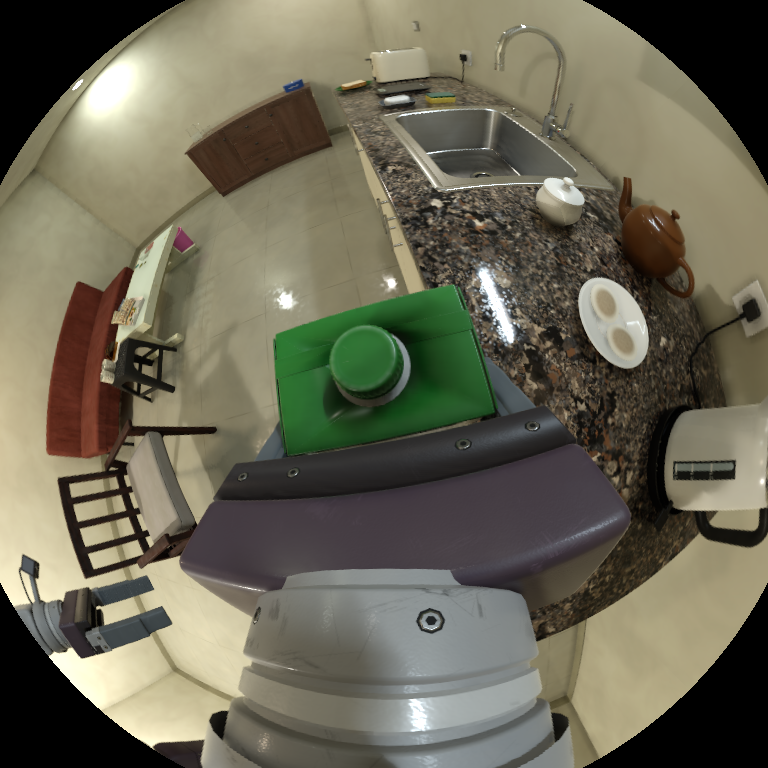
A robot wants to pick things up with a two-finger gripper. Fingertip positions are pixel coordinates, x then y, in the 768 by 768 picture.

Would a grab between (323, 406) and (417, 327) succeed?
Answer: Yes

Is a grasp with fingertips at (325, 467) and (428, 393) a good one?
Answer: No

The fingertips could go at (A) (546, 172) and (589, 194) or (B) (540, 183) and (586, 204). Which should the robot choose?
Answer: B

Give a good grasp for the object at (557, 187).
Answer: [[542, 179], [583, 209]]

